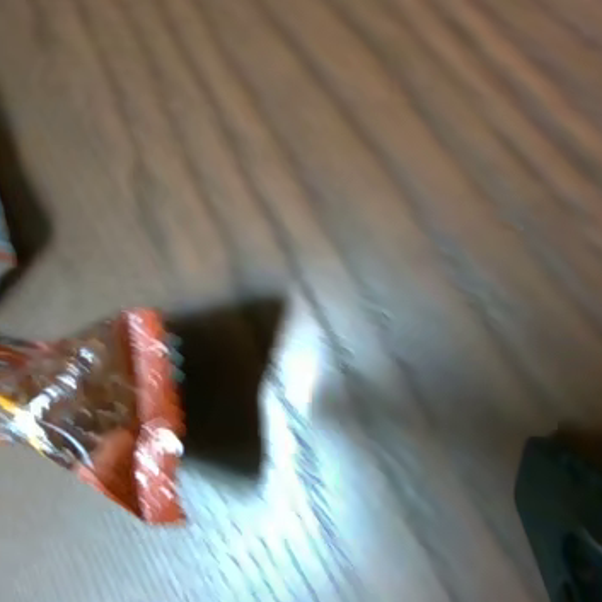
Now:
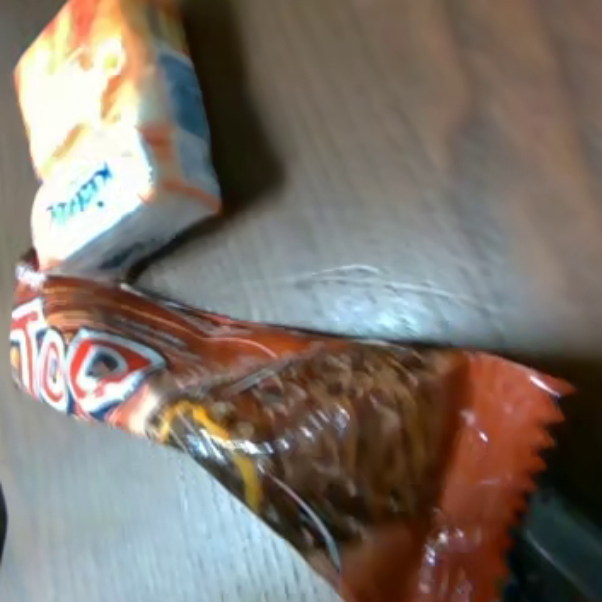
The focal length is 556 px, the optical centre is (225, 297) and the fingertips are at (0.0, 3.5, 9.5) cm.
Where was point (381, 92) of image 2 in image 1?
[95, 162]
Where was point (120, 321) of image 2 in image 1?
out of view
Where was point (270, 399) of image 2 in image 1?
[37, 374]
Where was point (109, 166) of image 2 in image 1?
out of view
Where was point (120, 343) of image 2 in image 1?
out of view
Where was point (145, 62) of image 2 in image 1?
out of view
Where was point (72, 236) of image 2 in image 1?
out of view
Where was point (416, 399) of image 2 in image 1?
[106, 345]
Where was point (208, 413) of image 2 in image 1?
[3, 395]
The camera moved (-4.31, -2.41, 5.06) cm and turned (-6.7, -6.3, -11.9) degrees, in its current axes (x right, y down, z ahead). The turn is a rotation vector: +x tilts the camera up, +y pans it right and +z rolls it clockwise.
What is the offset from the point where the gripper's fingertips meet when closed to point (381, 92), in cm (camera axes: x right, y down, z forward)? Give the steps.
Same point in image 1: (95, 162)
Lens distortion: small
Corrected for the turn = (95, 162) rotated by (6.7, 6.3, 11.9) degrees = (192, 76)
Disparity in x = 192 - 381 = -189 px
Pixels from centre = 192 - 225 = -33 px
Depth = (focal length × move right - pixels from centre × move ahead) / disparity = (556 × (-4.31) - (-33) × 5.06) / (-189) = (-2396.36 - (-166.98)) / (-189) = -2229.38 / (-189) = 11.8 cm
Right of the camera = (x - centre x) × depth / focal length = (381 - 225) × 11.8 / 556 = 3.3 cm
Down from the camera = (y - centre y) × depth / focal length = (92 - 297) × 11.8 / 556 = -4.4 cm
From the fingertips = (right, down, depth) - fingertips = (3.3, -4.4, 11.8) - (0.0, 3.5, 9.5) = (3.3, -7.9, 2.3) cm
Between the fingers? no
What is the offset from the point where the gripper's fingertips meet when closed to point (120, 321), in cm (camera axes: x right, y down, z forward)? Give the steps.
Same point in image 1: out of view, so can't triangulate
Depth by eye ≈ 14.6 cm
Right of the camera = (x - centre x) × depth / focal length = (120 - 225) × 14.6 / 556 = -2.8 cm
Down from the camera = (y - centre y) × depth / focal length = (321 - 297) × 14.6 / 556 = 0.6 cm
From the fingertips = (right, down, depth) - fingertips = (-2.8, 0.6, 14.6) - (0.0, 3.5, 9.5) = (-2.8, -2.9, 5.1) cm
Between the fingers? no
